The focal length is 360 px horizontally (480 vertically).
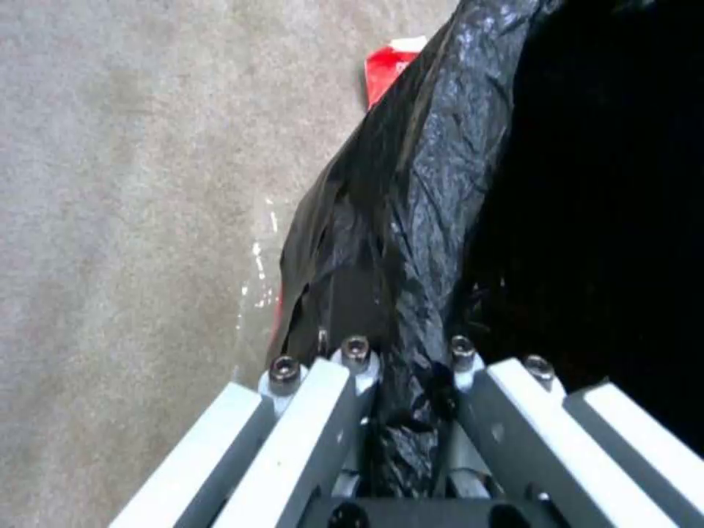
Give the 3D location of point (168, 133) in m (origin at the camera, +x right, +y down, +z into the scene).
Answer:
(-0.218, -0.115, 0.420)

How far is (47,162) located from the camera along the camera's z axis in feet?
1.157

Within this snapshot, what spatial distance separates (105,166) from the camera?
14.80 inches

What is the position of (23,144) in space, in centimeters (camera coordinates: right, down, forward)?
(-32.3, -8.8, 34.9)

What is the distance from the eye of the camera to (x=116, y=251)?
1.158 ft

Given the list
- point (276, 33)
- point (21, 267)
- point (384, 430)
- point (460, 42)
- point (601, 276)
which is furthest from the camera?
point (276, 33)

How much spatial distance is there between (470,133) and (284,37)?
1.754ft

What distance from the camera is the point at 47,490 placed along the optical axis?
0.276 meters

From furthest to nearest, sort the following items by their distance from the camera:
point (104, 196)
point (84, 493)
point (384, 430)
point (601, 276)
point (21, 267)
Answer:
point (104, 196) > point (21, 267) > point (84, 493) > point (601, 276) > point (384, 430)

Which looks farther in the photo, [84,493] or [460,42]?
[84,493]

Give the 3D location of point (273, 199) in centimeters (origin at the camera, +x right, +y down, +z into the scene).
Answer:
(-10.0, -6.0, 45.3)

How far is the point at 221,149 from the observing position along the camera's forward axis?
0.445m

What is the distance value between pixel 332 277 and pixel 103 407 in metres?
0.295

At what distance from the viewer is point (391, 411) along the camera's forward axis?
0.288 feet

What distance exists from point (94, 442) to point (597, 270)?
1.281 ft

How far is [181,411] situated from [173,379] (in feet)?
0.080

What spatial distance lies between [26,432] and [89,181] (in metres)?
0.183

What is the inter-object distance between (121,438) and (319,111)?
1.307 ft

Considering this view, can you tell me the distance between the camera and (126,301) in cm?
34.3

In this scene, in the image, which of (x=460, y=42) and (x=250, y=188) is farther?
(x=250, y=188)

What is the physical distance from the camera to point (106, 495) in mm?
290

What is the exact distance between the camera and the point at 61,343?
0.310 metres
